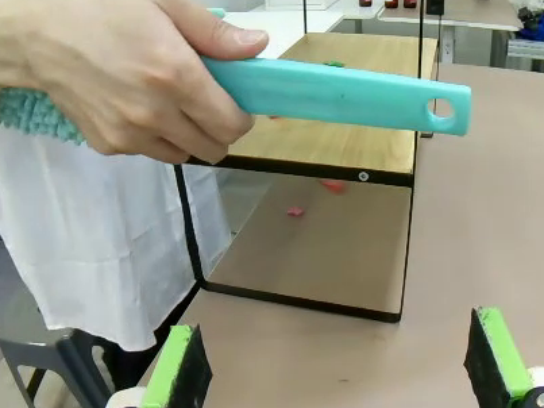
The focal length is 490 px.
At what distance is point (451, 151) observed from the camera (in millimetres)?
705

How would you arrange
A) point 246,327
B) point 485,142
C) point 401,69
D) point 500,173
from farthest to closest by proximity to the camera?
point 485,142 → point 500,173 → point 401,69 → point 246,327

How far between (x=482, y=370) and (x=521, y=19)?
216.8cm

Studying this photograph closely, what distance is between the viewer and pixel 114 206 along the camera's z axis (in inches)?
23.24

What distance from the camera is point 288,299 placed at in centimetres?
47.5

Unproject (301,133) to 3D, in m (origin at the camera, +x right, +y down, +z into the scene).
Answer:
(0.026, -0.062, 0.424)

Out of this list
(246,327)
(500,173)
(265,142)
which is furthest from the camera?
(500,173)

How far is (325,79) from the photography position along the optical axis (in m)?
0.232

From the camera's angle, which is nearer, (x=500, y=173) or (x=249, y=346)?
(x=249, y=346)

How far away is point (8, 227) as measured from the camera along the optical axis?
534 mm

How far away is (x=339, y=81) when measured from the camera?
23.1 cm

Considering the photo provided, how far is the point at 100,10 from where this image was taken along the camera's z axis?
222mm

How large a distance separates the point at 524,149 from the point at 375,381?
19.36 inches

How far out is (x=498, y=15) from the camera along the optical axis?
6.172 ft

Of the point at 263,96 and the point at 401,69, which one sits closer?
the point at 263,96

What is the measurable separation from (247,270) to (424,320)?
194mm

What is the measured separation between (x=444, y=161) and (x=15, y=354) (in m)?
1.096

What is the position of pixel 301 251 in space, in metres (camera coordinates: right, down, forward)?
(0.033, 0.054, 0.545)

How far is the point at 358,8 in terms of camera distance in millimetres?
2060

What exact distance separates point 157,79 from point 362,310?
0.315m

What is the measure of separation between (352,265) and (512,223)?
21.0 cm

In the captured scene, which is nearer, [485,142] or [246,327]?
[246,327]

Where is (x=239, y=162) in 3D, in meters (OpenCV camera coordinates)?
(-0.027, -0.034, 0.404)
